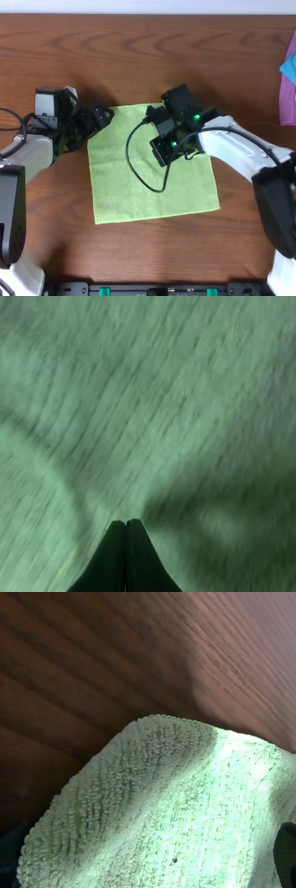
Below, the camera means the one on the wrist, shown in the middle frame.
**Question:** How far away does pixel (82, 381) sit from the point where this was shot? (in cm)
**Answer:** Looks like 10.8 centimetres.

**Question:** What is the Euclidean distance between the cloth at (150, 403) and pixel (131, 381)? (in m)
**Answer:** About 0.011 metres, straight-line.

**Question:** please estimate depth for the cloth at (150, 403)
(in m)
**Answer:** The depth is 0.103 metres.

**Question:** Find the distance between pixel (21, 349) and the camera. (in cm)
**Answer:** The depth is 11.4 centimetres.

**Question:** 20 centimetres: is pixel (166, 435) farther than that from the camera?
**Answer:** No.

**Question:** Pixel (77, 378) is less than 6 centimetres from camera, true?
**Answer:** No.

